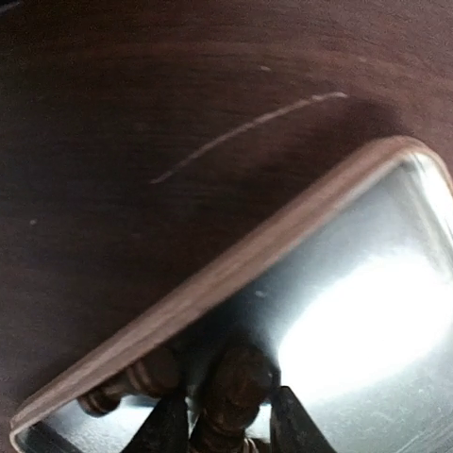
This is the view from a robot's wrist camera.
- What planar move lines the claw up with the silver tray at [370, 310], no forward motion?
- 42 mm to the right, 30 mm up
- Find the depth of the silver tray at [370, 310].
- 88 mm
